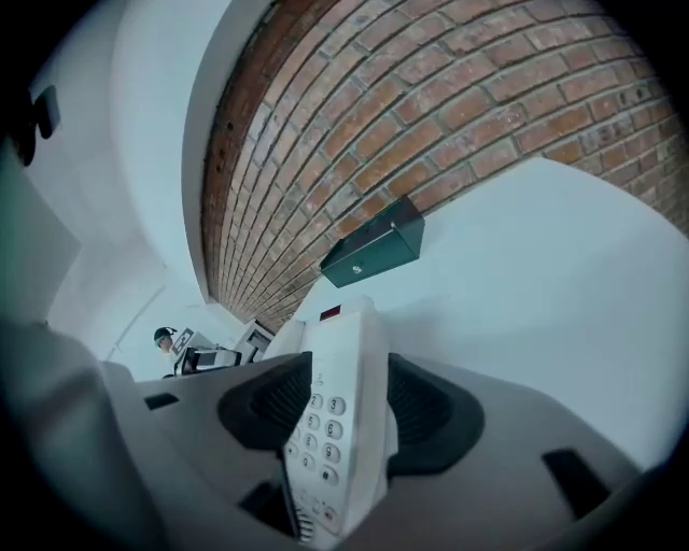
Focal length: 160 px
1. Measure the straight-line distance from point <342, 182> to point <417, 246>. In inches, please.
About 10.3 inches
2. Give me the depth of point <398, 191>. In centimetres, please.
About 35.4 centimetres
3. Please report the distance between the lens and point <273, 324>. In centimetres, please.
About 150.8 centimetres
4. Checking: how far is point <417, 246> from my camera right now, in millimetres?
About 271 millimetres
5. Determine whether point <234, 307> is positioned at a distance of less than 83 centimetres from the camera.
No
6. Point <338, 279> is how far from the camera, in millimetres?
About 406 millimetres
